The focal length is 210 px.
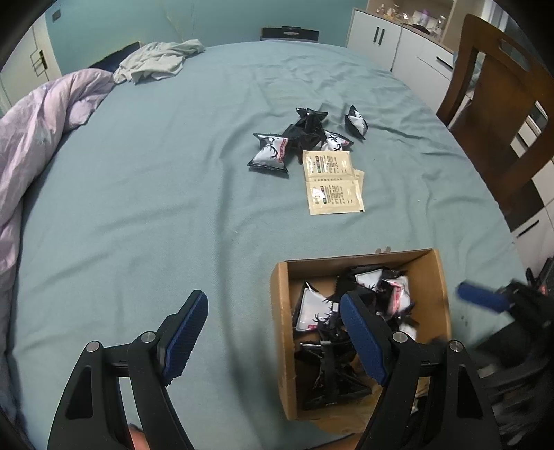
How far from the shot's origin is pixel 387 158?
1.076ft

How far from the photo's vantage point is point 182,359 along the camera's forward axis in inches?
2.84

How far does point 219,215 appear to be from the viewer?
0.258 metres

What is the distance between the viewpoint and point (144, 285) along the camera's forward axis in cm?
21.5

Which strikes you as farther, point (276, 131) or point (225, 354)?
point (276, 131)

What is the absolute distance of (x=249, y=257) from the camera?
24.1cm

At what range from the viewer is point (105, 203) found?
255mm

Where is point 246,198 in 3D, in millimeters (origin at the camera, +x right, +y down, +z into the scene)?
(-37, -49, 272)

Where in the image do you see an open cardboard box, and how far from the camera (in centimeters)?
[444,294], 16.4 centimeters

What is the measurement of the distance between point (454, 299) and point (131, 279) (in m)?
0.450

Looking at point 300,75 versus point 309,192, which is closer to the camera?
point 309,192

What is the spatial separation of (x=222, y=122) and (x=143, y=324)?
1.105ft

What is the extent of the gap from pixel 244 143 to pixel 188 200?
0.129 m

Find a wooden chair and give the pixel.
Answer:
(499,114)

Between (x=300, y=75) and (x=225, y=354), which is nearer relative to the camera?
(x=225, y=354)

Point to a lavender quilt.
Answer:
[42, 132]

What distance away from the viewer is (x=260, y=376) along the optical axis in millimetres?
189

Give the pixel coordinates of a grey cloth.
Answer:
(156, 62)

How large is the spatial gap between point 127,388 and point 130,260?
0.546ft

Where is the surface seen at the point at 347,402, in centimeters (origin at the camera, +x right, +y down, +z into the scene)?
(6.2, 14.4, 13.7)

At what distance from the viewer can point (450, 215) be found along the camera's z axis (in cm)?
28.9
